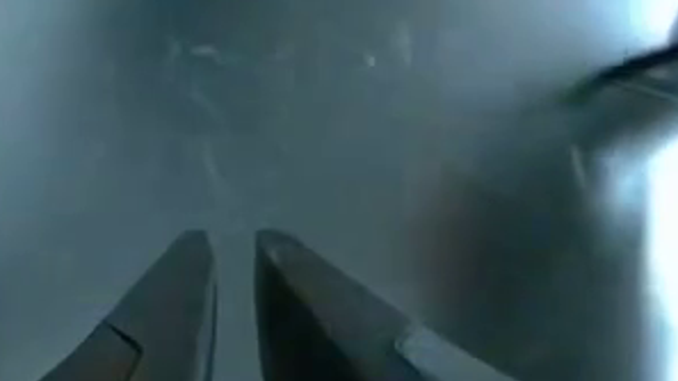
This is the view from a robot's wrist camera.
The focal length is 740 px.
Question: What is the true 3D distance from the point at x=272, y=128 to the point at x=366, y=33, in cm?
Answer: 6.9 centimetres.

Question: Which one is farther, camera-wise: the point at x=163, y=60 or the point at x=444, y=78?
Answer: The point at x=444, y=78.

Question: What's the depth to the point at x=366, y=33, in cm?
Answer: 36.1 centimetres.

Question: Tell me how far into the scene the point at x=113, y=78 sits, measured from the camera. Give it in cm.
Answer: 29.8 centimetres.

Question: Can you tell me which is farther away, the point at x=110, y=165 or the point at x=359, y=108?
Answer: The point at x=359, y=108.

Question: From the camera, how far is the point at x=272, y=128, in cm?
Answer: 33.2 centimetres.

Question: The point at x=113, y=78 from the point at x=444, y=78, distance, in cm?
Answer: 16.4 centimetres.

Question: Give an estimate of the distance between the point at x=110, y=165 and the point at x=163, y=60. Give it in cm.
Answer: 5.1 centimetres.

